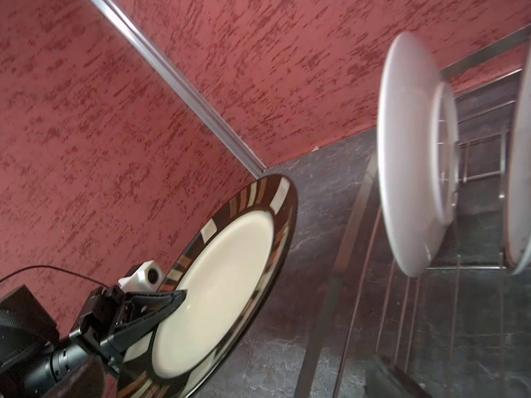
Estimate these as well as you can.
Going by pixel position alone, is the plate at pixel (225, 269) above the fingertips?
Yes.
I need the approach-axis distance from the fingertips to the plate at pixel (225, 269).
Still 154 mm.
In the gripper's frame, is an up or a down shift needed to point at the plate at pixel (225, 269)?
The gripper should go down.
